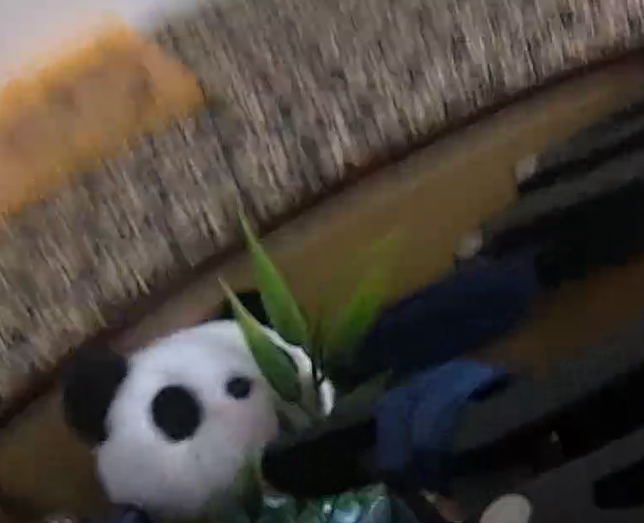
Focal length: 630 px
[request] What's the range from the camera to the surface at (18, 213)?
[reply] ~38.3 cm
[request] Pick the nearer of the surface at (484, 427) and the surface at (446, 159).
[reply] The surface at (484, 427)
[request] Give me the range from the camera to the surface at (492, 22).
[reply] ~42.8 cm
